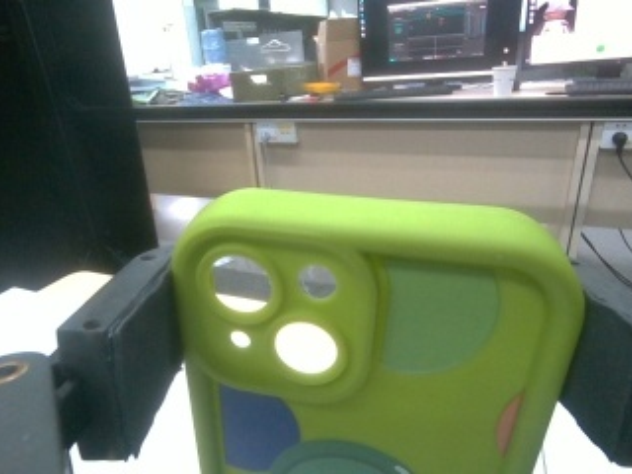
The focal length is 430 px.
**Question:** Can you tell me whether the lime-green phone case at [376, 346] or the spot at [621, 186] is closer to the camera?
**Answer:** The lime-green phone case at [376, 346].

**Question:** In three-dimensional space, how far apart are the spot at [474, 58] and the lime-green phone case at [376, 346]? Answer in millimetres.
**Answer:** Approx. 1926 millimetres.

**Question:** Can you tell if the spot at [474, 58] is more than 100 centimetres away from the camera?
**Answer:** Yes.

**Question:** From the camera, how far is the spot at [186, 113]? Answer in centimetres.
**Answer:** Approx. 145.0 centimetres.

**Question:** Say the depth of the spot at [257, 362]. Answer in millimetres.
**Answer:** Approx. 89 millimetres.

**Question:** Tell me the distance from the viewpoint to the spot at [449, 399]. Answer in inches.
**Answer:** Approx. 3.4 inches.

